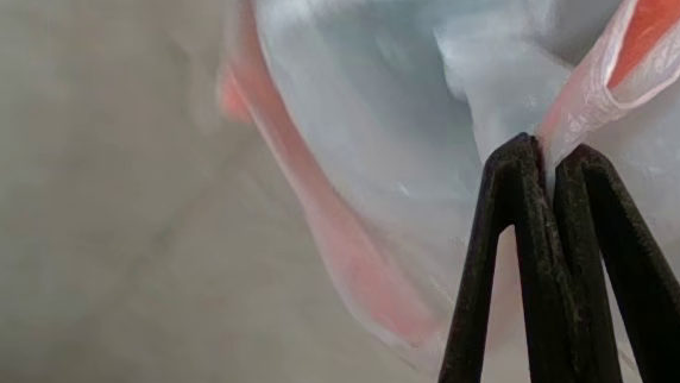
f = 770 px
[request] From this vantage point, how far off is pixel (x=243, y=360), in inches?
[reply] approximately 20.8in
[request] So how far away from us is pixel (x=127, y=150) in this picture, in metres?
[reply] approximately 0.561m
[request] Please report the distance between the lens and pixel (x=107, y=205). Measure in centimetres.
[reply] approximately 56.9cm
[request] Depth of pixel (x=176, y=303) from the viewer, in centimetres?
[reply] approximately 54.7cm
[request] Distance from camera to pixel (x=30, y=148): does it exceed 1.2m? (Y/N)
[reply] N
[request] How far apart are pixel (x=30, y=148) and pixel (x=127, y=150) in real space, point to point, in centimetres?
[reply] approximately 8.3cm
